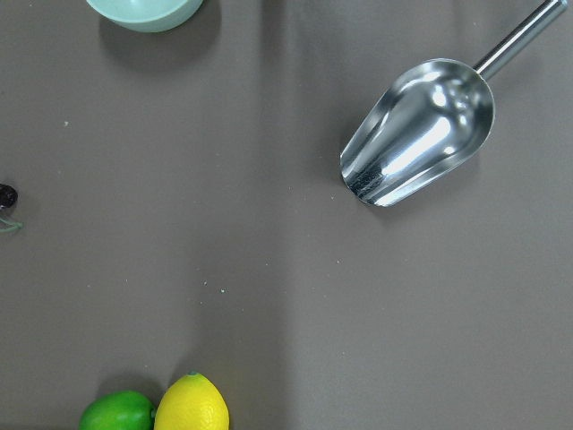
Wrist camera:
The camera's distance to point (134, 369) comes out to 41.8 centimetres.
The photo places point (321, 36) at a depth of 43.1 centimetres.
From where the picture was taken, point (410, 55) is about 42.1 centimetres away.
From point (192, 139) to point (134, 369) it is 24.2 centimetres.
